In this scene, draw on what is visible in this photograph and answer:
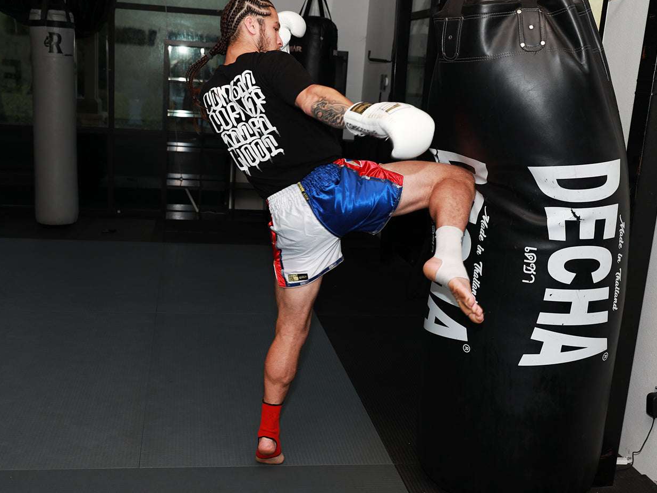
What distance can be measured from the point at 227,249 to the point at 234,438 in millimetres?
2947

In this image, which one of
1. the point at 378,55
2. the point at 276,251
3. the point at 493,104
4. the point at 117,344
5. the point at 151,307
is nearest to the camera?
the point at 493,104

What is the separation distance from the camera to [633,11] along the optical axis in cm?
214

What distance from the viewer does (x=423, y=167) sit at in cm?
177

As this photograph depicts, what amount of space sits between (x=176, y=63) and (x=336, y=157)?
4.87 m

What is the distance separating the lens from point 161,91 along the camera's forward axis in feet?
20.5

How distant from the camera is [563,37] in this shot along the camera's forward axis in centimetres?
159

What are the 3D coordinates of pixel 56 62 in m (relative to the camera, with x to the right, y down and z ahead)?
(-2.26, -1.53, 5.17)

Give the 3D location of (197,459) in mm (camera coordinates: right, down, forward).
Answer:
(-442, 718, 2095)

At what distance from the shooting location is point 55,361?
279 cm

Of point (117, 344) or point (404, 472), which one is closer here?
point (404, 472)

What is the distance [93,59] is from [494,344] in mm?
5619

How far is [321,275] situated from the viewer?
77.9 inches

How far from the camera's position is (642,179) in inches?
72.6

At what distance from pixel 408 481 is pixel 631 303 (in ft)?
3.03

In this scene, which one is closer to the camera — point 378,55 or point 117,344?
point 117,344

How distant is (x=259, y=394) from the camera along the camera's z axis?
2598mm

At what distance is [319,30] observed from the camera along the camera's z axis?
5.31 metres

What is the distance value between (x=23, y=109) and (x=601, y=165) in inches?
237

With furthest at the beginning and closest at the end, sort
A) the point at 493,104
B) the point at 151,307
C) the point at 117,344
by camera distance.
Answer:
1. the point at 151,307
2. the point at 117,344
3. the point at 493,104

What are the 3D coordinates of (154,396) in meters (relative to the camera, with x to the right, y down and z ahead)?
(-0.71, 0.61, 2.53)

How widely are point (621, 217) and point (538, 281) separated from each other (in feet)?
0.99

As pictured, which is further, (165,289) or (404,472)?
(165,289)
